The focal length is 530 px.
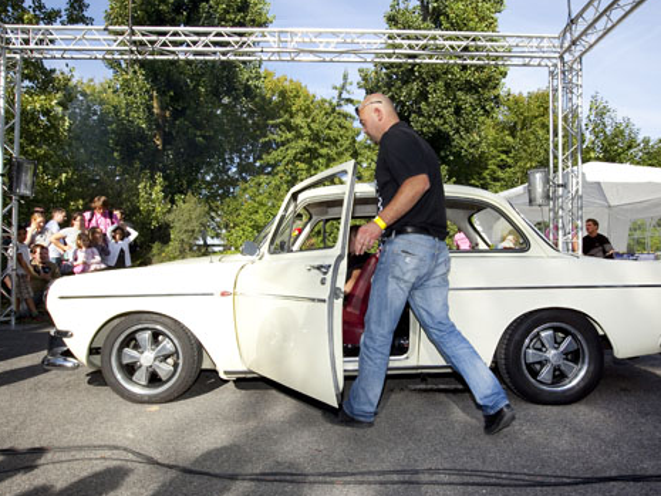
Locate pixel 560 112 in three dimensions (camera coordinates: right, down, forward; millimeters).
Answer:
(4860, -2849, 10989)

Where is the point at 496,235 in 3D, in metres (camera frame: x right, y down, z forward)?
(1.56, -0.12, 4.90)

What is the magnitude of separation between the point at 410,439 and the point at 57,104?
20.3 m

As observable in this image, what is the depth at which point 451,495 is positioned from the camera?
8.03 ft

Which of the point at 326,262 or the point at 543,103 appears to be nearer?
the point at 326,262

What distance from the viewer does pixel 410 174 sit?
122 inches

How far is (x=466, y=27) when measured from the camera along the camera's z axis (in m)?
20.3

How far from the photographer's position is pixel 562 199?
10734 mm

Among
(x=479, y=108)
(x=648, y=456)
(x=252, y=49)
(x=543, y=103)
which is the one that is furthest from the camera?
(x=543, y=103)

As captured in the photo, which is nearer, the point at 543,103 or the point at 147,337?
the point at 147,337

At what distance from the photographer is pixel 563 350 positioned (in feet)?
12.3

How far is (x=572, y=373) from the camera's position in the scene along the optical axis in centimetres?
377

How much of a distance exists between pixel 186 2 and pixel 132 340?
81.1ft

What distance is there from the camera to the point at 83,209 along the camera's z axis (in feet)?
63.5

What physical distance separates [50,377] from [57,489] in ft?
9.00

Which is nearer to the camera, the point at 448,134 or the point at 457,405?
the point at 457,405

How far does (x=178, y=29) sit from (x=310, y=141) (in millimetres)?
10981

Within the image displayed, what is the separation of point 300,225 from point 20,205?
46.7 feet

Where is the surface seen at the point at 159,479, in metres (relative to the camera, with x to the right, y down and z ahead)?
(-0.85, 1.16, 2.71)

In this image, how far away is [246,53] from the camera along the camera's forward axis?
1099cm

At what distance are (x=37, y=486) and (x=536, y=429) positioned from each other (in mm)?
2802

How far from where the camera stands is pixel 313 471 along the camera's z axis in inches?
109

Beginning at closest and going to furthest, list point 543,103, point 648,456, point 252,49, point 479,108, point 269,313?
1. point 648,456
2. point 269,313
3. point 252,49
4. point 479,108
5. point 543,103
